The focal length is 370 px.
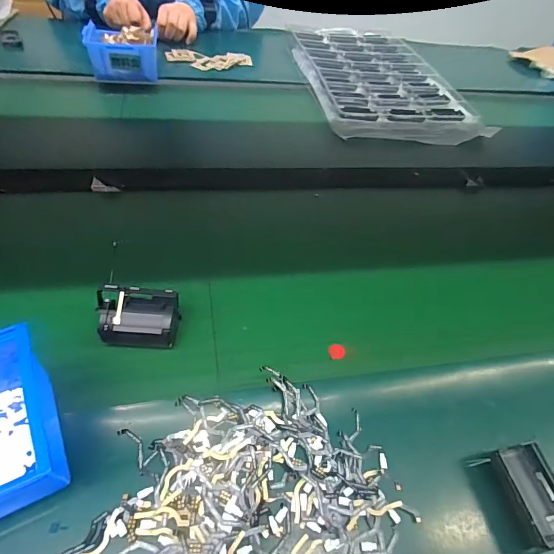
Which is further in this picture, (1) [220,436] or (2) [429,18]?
(2) [429,18]

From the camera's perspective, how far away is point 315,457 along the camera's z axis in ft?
0.96

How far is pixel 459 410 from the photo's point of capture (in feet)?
1.10

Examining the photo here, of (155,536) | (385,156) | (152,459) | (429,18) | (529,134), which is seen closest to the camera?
(155,536)

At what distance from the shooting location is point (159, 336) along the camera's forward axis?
33.0cm

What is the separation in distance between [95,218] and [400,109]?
1.903ft

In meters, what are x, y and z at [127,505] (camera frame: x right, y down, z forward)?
(-0.105, 0.160, 0.258)

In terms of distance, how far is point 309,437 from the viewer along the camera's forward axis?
0.30 metres

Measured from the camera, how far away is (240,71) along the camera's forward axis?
0.78 metres

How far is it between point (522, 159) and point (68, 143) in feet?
4.73

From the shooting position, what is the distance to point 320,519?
10.57 inches

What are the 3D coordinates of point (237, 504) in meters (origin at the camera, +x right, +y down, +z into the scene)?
(-0.029, 0.165, 0.266)

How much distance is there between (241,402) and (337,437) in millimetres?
85

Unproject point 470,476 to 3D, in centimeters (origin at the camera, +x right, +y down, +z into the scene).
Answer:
(16.3, 16.9, 31.1)

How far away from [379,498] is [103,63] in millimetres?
766

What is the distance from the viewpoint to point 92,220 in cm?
48.5

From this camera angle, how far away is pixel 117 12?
2.655 feet

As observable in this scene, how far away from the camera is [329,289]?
18.97 inches

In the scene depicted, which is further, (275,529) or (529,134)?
(529,134)

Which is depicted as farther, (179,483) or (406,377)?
(406,377)

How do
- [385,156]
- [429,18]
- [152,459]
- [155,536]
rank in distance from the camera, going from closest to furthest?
[155,536] → [152,459] → [385,156] → [429,18]

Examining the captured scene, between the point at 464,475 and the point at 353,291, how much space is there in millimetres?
233

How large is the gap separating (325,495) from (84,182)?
455 millimetres
